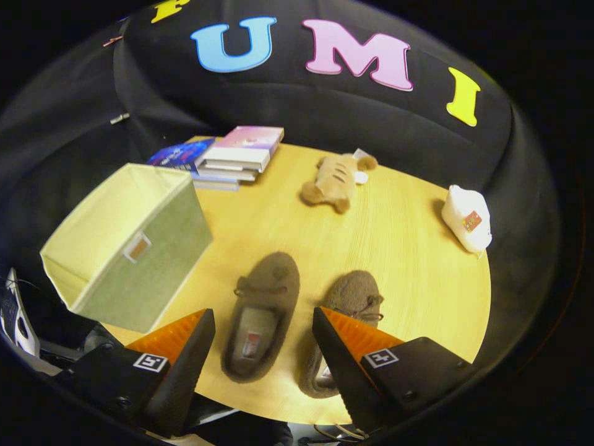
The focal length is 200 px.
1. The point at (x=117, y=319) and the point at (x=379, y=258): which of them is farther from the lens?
the point at (x=379, y=258)
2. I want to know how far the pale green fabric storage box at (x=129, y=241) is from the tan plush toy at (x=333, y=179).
16.2 inches
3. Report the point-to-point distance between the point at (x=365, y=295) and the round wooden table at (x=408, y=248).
8.1 inches
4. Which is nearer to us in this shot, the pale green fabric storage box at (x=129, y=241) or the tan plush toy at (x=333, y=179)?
the pale green fabric storage box
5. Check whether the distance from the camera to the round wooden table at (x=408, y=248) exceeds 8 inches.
yes
